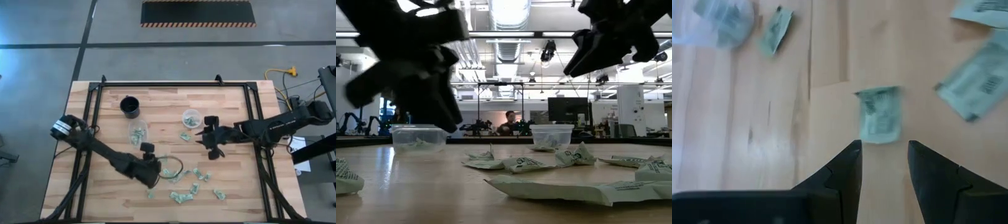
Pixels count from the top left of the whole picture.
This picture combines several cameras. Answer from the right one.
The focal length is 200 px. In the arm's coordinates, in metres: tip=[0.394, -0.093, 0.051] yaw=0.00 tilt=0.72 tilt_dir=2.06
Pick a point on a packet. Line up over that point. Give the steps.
Packet: at (879, 114)
Where the gripper would land: (903, 154)
Gap right in the picture ≈ -0.016 m
Gap up in the picture ≈ 0.030 m
Picture right, in the arm's axes = (cos(yaw), sin(yaw)) = (cos(0.00), sin(0.00)) = (1.000, 0.000)
Picture up, in the arm's axes = (-sin(yaw), cos(yaw)) = (0.000, 1.000)
Move = gap right × picture right + gap up × picture up = -0.016 × (1.000, 0.000) + 0.030 × (0.000, 1.000) = (-0.016, 0.030) m
Target = tip + move = (0.394, -0.093) + (-0.016, 0.030) = (0.378, -0.063) m
Length of the move = √((-0.016)² + 0.030²) = 0.034 m
Lined up before the move (within 0.02 m)? 0.034 ≥ 0.02, so no
